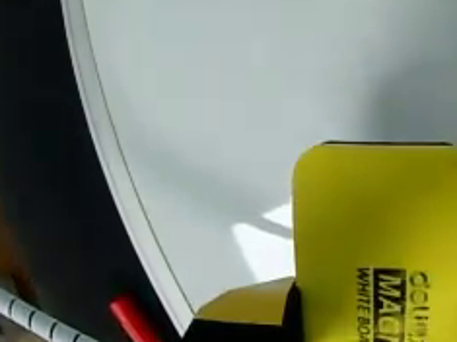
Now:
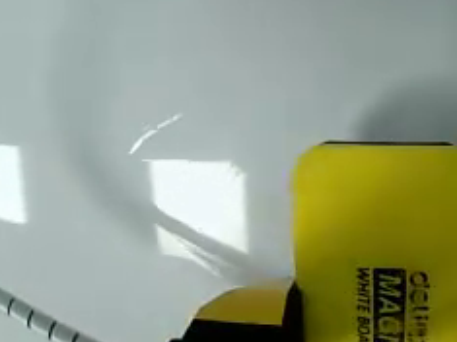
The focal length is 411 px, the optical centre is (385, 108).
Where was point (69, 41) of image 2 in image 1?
out of view
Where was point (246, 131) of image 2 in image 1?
out of view
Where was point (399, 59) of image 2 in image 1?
out of view
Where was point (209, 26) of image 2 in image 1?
out of view
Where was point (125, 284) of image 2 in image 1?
out of view
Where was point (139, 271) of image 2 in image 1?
out of view
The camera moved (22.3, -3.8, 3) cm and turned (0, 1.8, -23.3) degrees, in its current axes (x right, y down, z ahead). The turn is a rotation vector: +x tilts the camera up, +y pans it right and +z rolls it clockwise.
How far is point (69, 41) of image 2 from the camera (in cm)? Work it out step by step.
Match in image 1: out of view, so can't triangulate
Depth ~ 15.0 cm
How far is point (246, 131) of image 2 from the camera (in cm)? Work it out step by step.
Match in image 1: out of view, so can't triangulate
Depth ~ 15.1 cm
